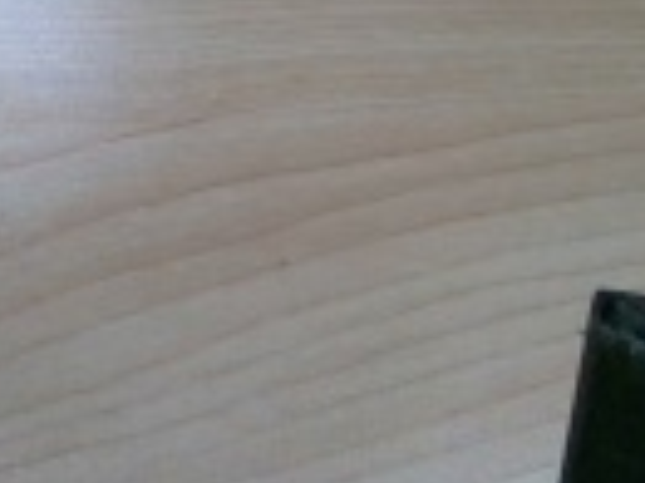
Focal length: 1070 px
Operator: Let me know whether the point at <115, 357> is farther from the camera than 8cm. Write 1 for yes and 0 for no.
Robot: 1
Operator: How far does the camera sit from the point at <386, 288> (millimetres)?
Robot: 161mm
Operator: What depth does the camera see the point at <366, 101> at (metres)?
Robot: 0.189m
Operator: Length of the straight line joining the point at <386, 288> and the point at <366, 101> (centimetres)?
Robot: 4.1cm
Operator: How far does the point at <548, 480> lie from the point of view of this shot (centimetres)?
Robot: 14.7cm
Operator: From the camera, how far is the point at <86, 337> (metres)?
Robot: 0.136m
